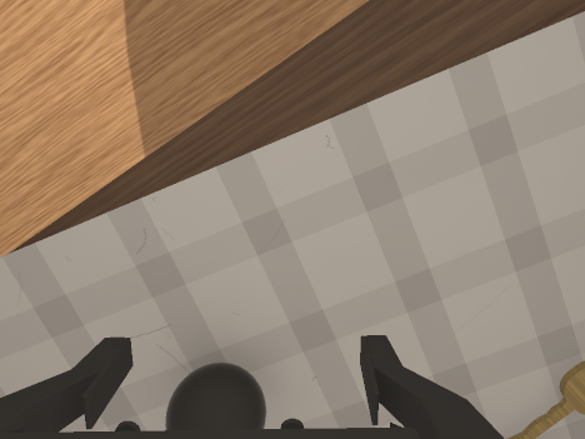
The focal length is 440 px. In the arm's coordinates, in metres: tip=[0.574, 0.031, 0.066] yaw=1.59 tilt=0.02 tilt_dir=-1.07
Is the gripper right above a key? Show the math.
Key: at (579, 395)
Where the gripper would land: (256, 313)
Gap right in the picture ≈ 0.130 m
Gap up in the picture ≈ -0.035 m
Picture right, in the arm's axes = (cos(yaw), sin(yaw)) = (cos(1.59), sin(1.59)) = (-0.019, 1.000)
Picture up, in the arm's axes = (-sin(yaw), cos(yaw)) = (-1.000, -0.019)
Move = gap right × picture right + gap up × picture up = 0.130 × (-0.019, 1.000) + (-0.035) × (-1.000, -0.019) = (0.033, 0.131) m
New position = tip + move = (0.574, 0.031) + (0.033, 0.131) = (0.607, 0.162) m
Length of the move = √(0.033² + 0.131²) = 0.135 m
Lined up (within 0.02 m)? 0.135 ≥ 0.02, so no
